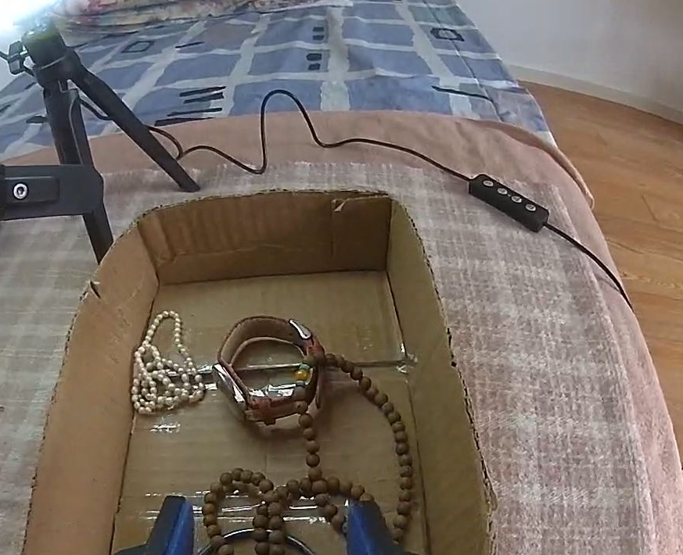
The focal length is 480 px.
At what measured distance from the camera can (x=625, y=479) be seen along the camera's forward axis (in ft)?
0.704

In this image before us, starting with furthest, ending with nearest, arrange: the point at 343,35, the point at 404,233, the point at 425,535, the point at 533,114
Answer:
the point at 343,35 > the point at 533,114 > the point at 404,233 > the point at 425,535

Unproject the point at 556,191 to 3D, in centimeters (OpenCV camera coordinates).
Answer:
(19.4, -8.4, 40.1)

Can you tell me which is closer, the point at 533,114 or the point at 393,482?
the point at 393,482

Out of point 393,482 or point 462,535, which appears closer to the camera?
point 462,535

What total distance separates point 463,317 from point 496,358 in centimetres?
3.5

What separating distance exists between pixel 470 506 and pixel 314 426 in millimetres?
100

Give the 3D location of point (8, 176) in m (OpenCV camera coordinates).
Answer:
(-0.100, -0.037, 0.122)

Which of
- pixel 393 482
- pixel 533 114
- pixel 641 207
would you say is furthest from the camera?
pixel 641 207

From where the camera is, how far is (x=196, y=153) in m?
0.447

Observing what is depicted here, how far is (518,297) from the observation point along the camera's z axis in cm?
30.8

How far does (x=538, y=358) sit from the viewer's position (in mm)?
272

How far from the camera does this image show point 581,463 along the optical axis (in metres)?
0.224

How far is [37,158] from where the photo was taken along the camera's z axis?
0.480 metres

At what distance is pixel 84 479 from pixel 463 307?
23.9cm

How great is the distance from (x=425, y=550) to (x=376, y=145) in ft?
1.159

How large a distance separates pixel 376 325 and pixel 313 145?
0.754ft

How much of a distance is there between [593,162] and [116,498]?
4.153 ft

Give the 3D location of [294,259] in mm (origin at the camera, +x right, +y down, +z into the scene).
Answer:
(-30, -12, 309)

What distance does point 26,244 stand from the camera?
0.367 m

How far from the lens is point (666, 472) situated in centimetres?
23.2

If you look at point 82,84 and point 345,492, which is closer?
point 345,492

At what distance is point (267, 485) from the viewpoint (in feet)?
0.660
